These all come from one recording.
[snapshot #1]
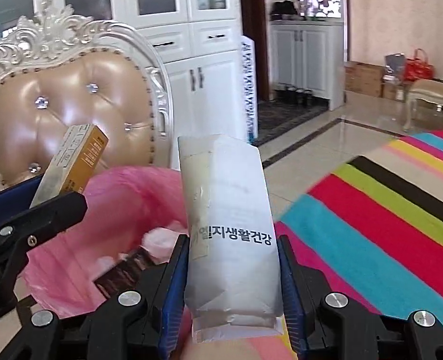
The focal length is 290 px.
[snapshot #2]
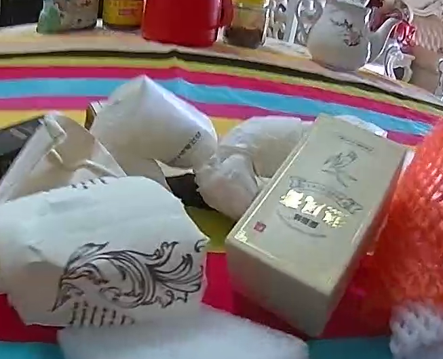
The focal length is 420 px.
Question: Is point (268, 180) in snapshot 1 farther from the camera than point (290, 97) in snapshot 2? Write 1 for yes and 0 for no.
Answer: 1

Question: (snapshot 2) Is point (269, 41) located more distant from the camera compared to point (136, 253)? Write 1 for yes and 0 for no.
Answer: 1

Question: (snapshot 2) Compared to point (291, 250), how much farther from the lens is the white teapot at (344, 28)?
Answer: 55.4 centimetres

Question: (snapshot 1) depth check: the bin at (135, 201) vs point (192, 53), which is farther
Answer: Point (192, 53)

